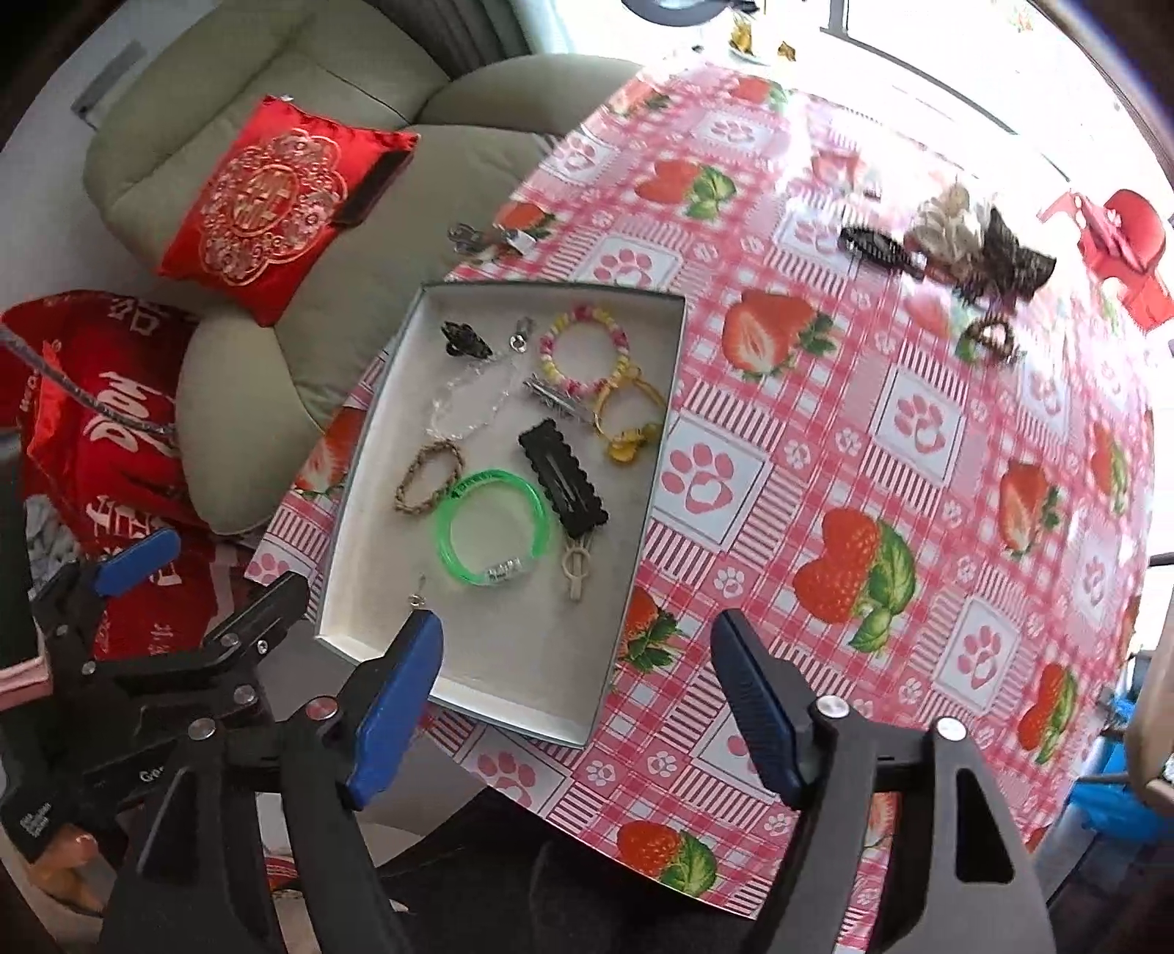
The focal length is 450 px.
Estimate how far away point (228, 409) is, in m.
0.511
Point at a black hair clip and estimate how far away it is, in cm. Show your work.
Pixel: (580, 511)
Edges: (535, 426), (590, 530)
Size in pixels = √((590 − 535)² + (530 − 426)²) = 118 px
Actual size ≈ 7.9 cm
Depth = focal length × actual size ÷ size in pixels = 450 × 7.9 ÷ 118 = 30.1 cm
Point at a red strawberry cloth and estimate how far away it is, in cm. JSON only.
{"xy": [927, 525], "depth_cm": 24.1}
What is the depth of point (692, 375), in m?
0.298
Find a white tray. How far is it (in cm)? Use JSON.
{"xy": [527, 657], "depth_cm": 28.1}
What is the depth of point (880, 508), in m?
0.252
